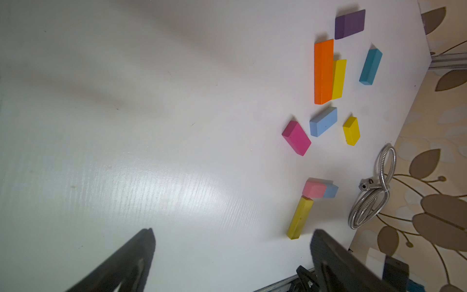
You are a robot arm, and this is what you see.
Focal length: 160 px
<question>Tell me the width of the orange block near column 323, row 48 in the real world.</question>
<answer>Approximately 29 mm.</answer>
